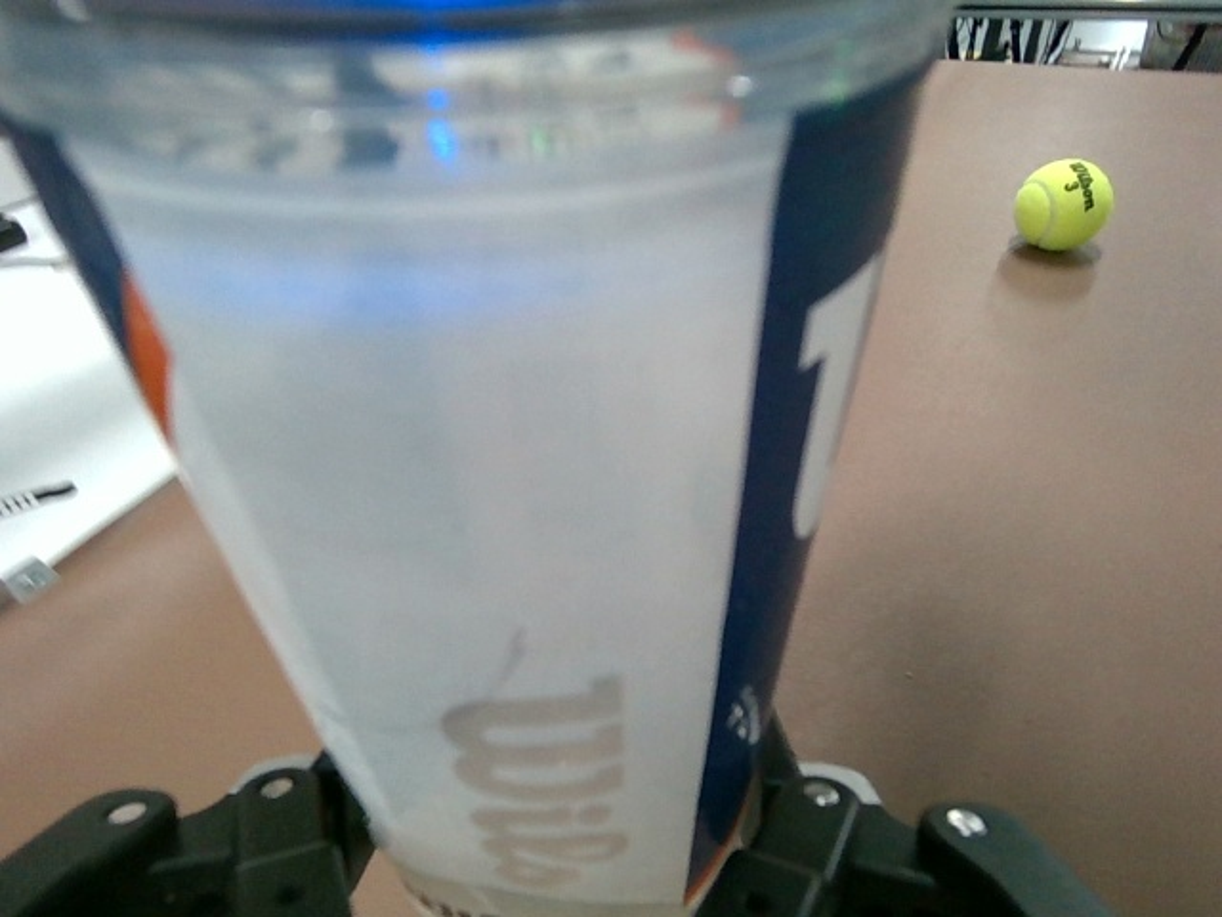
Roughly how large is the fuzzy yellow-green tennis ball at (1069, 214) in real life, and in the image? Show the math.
Physical size ≈ 6.8 cm
Edge pixels: (1044, 165), (1083, 242)
Size in the image = √((1083 - 1044)² + (242 - 165)²) = 86 px
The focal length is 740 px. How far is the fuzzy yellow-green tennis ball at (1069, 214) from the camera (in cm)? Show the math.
Depth = focal length × physical size / size in the image = 740 × 6.8 / 86 = 58.5 cm
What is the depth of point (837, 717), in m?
0.313
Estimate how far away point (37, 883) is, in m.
0.090
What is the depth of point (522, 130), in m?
0.071
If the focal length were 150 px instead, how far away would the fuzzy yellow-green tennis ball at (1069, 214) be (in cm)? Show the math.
Depth = focal length × physical size / size in the image = 150 × 6.8 / 86 = 11.9 cm
